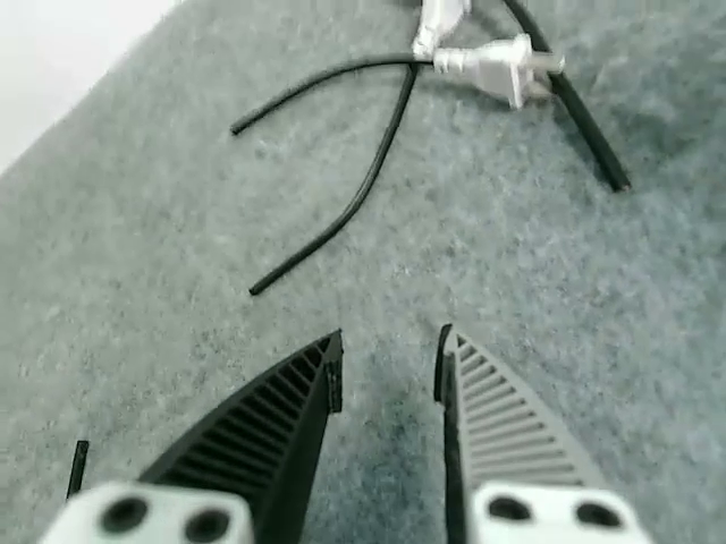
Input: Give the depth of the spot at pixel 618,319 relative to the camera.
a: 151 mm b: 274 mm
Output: a
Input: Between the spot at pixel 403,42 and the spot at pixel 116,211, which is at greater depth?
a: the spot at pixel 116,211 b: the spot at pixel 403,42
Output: a
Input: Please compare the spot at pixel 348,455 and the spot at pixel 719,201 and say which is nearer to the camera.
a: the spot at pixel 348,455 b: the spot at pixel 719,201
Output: b
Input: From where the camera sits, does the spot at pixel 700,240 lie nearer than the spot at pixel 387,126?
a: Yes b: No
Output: a
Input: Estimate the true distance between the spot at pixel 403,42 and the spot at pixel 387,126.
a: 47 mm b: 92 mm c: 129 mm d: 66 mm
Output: a
